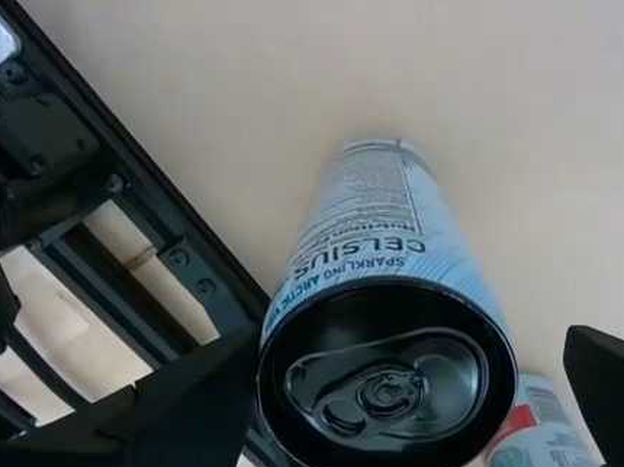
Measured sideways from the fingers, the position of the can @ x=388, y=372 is 0.7cm left.
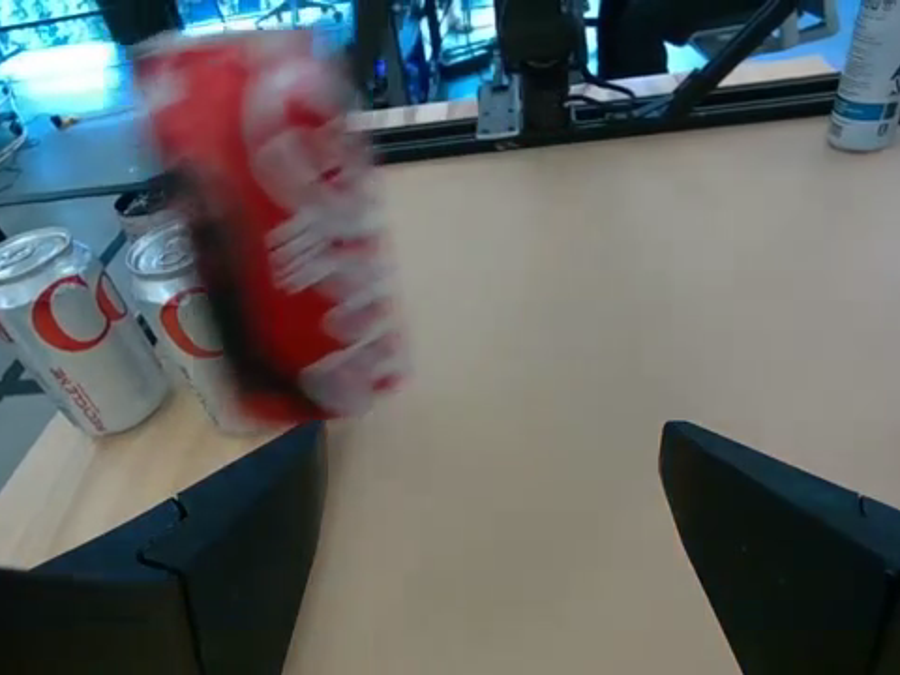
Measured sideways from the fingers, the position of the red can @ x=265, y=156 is 6.2cm left.
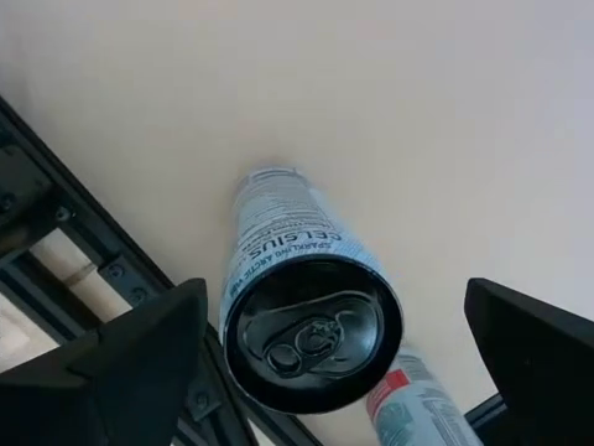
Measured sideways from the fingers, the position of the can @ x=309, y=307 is 0.8cm left.
